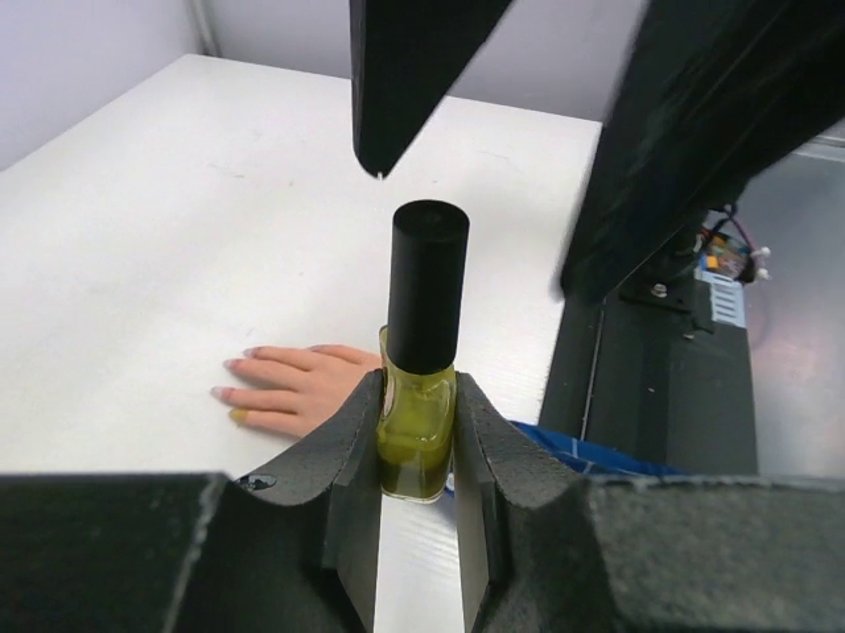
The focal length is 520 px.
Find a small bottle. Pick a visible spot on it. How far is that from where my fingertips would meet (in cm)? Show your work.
Where the fingertips would meet: at (419, 384), depth ≈ 14.9 cm
Small bottle: at (417, 425), depth ≈ 11.6 cm
Forward = object depth - fingertip depth = 11.6 - 14.9 = -3.3 cm
Right of the fingertips ≈ 0.0 cm
Down from the fingertips ≈ 0.5 cm
Straight-line distance = sqrt(forward^2 + right^2 + down^2) = sqrt((-3.3)^2 + 0.0^2 + 0.5^2) = 3.3 cm
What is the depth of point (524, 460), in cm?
8.6
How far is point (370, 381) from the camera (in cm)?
13.5
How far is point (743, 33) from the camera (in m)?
0.075
